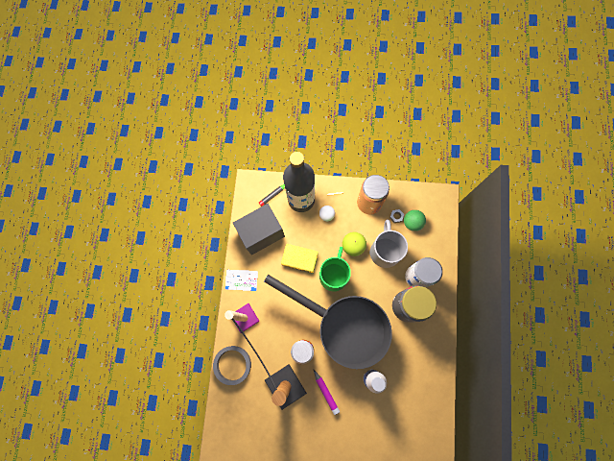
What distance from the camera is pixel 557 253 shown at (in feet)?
6.284

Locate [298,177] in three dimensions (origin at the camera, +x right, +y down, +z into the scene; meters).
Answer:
(-0.020, -0.121, 1.011)

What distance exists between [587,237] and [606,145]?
0.432 metres

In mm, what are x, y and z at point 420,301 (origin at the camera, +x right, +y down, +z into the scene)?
(259, 162, 1036)

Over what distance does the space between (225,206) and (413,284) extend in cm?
109.0

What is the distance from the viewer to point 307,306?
1.076 metres

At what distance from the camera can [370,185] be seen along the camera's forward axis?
1.099 meters

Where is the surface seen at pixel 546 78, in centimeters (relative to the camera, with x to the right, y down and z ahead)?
(108.9, -69.4, 209.5)

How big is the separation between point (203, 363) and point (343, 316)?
0.921 metres

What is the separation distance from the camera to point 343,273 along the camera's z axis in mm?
1188

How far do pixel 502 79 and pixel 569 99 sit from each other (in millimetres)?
302

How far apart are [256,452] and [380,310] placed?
1.538 feet

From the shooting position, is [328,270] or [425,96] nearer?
[328,270]

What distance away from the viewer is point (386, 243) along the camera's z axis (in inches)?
47.41

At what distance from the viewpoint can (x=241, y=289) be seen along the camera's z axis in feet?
3.893

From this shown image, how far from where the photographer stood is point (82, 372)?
72.36 inches

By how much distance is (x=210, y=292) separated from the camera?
190.4 centimetres

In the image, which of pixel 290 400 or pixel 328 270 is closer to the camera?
pixel 290 400

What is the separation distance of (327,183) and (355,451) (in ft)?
2.272

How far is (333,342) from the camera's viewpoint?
3.769 ft
